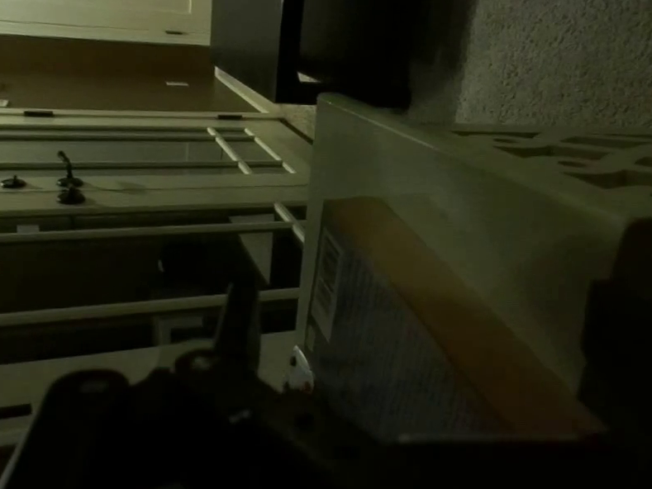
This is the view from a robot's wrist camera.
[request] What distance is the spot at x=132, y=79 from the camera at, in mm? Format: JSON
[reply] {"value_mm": 3157}
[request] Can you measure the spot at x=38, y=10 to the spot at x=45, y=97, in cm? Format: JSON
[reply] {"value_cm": 69.7}
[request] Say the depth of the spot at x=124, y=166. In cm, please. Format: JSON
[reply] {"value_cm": 175.9}
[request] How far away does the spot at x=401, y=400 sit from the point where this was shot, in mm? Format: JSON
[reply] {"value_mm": 251}
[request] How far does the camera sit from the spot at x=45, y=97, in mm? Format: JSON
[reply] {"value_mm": 2538}
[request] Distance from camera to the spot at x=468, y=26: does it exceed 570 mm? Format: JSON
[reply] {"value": true}
